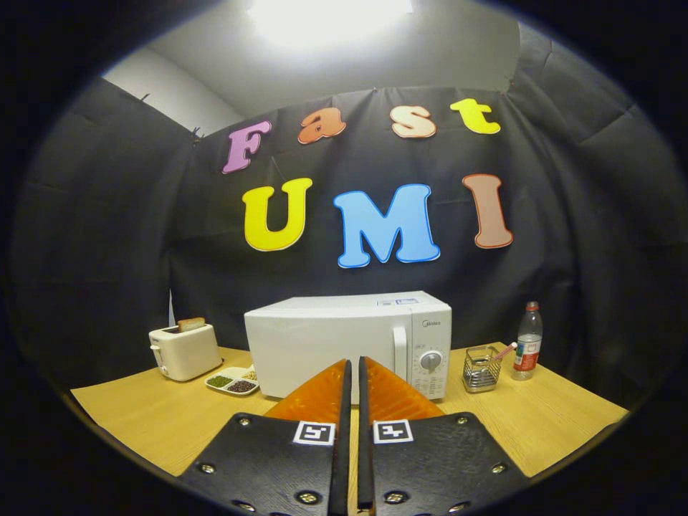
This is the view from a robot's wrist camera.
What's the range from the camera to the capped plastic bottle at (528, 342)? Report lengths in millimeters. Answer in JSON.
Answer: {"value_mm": 350}
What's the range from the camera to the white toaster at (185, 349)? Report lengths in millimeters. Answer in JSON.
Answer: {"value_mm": 477}
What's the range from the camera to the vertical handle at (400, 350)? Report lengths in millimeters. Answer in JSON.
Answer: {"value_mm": 350}
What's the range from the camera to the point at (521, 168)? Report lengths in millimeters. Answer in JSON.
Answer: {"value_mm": 614}
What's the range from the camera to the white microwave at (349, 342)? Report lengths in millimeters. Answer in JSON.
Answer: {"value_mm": 378}
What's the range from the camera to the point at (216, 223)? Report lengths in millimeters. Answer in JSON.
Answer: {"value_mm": 877}
